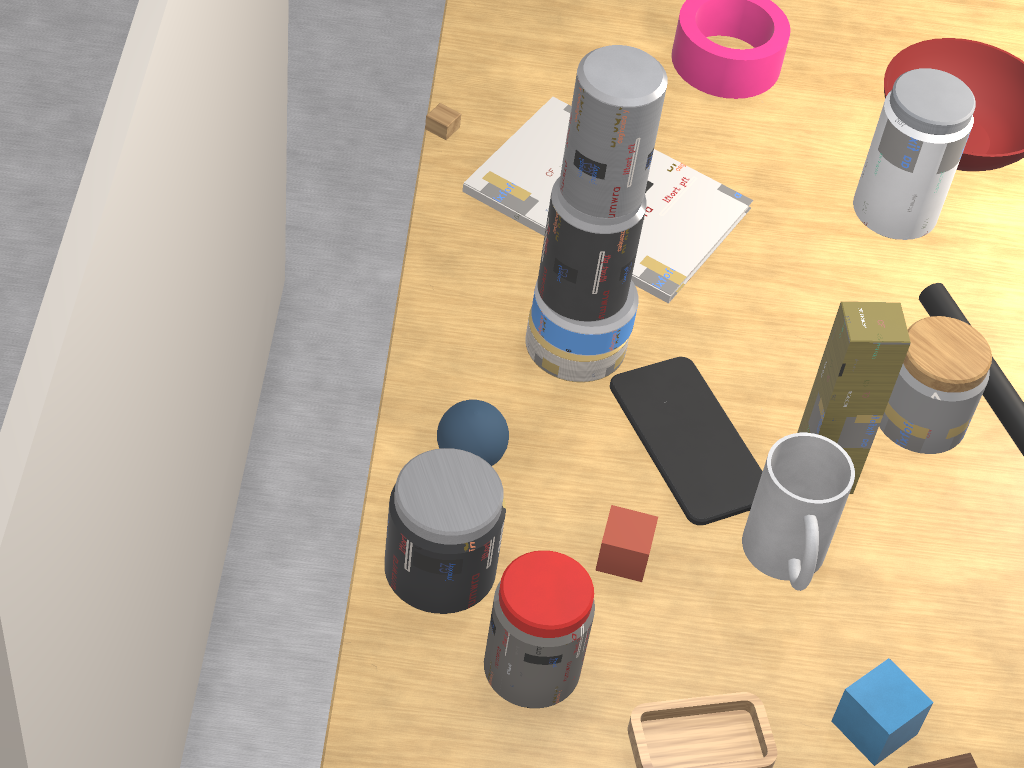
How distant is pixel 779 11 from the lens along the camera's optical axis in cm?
189.5

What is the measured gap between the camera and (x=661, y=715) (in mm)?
1430

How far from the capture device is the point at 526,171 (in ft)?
5.822

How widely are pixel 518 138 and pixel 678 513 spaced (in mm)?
425

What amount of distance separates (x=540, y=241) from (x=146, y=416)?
388mm

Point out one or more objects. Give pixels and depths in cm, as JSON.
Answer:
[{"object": "phone", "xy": [689, 439], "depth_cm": 159.7}]

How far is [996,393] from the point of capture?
1643 millimetres

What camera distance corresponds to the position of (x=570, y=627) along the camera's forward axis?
135.7cm

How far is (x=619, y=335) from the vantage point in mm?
1598

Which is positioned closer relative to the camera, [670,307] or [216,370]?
[670,307]

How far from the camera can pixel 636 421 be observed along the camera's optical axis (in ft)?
5.262

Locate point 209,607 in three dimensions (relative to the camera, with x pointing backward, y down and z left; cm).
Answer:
(-214.7, 24.3, 32.8)

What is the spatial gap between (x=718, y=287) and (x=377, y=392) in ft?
2.558

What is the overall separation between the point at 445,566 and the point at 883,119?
58.7cm

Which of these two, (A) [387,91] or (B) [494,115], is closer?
(B) [494,115]

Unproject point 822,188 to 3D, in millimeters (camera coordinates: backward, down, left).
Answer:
(-1813, -179, -284)

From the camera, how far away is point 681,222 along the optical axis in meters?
1.752

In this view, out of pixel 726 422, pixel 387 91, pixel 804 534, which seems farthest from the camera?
pixel 387 91
